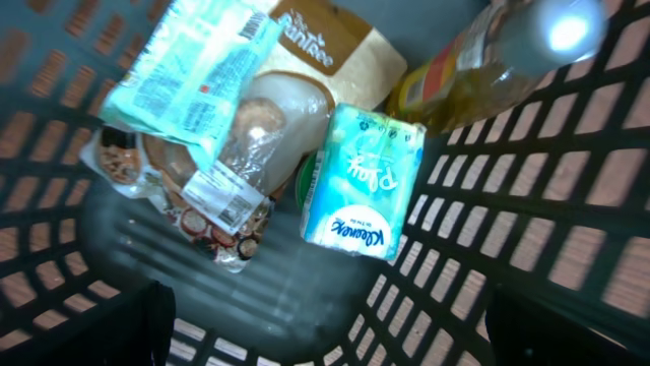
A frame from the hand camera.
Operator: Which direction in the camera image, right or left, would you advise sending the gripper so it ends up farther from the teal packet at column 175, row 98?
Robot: right
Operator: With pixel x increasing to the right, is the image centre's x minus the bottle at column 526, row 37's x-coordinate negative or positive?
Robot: negative
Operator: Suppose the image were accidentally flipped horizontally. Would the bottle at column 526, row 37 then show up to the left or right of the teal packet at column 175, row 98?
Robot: left
